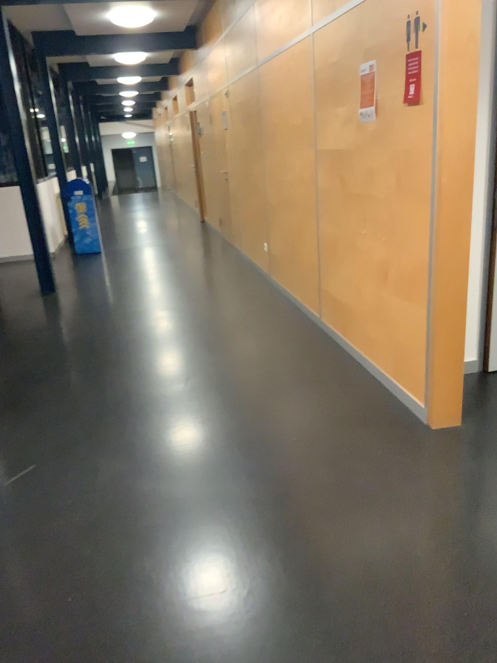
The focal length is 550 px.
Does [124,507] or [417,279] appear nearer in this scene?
[124,507]

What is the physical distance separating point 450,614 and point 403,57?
223 centimetres

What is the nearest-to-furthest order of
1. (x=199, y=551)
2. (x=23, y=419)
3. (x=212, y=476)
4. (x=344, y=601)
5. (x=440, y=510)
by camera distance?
(x=344, y=601)
(x=199, y=551)
(x=440, y=510)
(x=212, y=476)
(x=23, y=419)

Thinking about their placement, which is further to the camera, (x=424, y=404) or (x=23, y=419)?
(x=23, y=419)

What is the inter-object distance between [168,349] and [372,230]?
1790 mm

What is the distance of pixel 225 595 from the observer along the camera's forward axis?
1816 mm

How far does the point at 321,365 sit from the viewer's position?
11.9 ft

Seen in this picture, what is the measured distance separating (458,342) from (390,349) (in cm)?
52

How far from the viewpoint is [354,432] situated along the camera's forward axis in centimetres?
276

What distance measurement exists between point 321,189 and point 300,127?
1.97 ft

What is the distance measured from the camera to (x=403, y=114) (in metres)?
2.56

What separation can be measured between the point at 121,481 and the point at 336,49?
8.69 ft

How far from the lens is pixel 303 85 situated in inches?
153

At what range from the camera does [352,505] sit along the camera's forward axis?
2.21 m

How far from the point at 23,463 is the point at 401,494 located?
1.78 m

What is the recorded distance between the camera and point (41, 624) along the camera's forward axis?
176 cm

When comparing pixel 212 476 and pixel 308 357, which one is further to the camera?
pixel 308 357

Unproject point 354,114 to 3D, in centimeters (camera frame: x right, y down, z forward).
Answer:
(60, -117, 308)

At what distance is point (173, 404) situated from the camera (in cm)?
323

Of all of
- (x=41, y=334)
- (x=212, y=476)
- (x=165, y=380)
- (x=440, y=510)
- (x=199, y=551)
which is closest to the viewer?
(x=199, y=551)

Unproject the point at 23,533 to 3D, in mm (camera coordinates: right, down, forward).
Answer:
(-888, 829, 2193)

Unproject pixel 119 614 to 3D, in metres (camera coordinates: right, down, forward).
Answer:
(-0.41, 0.93, 1.78)

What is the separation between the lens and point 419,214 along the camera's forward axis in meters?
2.54
